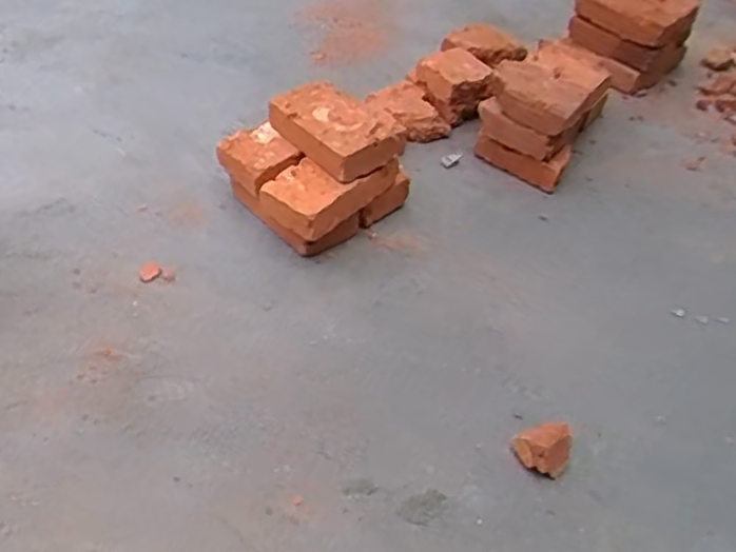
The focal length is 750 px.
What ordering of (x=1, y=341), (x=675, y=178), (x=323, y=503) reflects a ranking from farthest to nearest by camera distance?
1. (x=675, y=178)
2. (x=1, y=341)
3. (x=323, y=503)

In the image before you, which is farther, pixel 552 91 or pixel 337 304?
pixel 552 91

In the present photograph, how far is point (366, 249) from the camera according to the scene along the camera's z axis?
44.58 inches

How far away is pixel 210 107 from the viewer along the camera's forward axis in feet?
4.42

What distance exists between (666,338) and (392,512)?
0.47 meters

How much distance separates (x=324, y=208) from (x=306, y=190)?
0.05 metres

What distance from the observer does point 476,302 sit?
1.06 meters

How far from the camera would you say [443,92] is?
4.423 ft

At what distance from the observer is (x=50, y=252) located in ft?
3.53

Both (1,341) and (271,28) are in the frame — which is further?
(271,28)

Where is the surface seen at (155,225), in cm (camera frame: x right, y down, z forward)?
(-32.1, -7.6, 114.1)

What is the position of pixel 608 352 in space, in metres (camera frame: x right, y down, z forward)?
(0.323, 0.102, 1.011)

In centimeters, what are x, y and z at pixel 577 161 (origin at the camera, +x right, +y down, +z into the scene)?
(36.1, -19.8, 130.2)

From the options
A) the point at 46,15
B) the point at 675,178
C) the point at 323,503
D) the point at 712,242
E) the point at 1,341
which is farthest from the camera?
the point at 46,15

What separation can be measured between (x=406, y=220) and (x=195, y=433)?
488 mm

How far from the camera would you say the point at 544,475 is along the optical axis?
872 millimetres

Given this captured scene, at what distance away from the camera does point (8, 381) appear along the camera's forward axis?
91.4cm

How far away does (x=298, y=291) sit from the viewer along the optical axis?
105.2 cm

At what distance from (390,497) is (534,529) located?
0.16 m

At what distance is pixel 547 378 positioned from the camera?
965mm

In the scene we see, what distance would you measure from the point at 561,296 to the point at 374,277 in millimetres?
267

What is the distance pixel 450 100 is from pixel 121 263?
2.108 feet

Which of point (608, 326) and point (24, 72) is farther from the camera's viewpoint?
point (24, 72)
